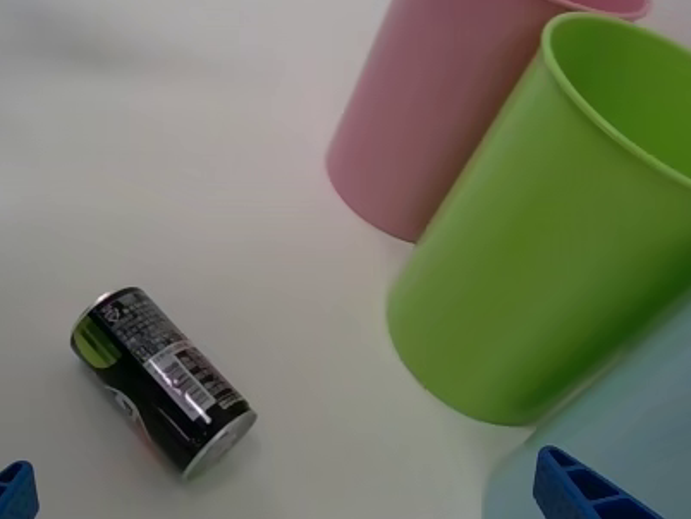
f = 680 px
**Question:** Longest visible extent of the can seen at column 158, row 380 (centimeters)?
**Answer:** 10.9 centimeters

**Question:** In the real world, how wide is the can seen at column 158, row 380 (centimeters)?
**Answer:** 5.0 centimeters

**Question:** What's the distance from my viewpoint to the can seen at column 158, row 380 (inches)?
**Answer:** 13.9 inches

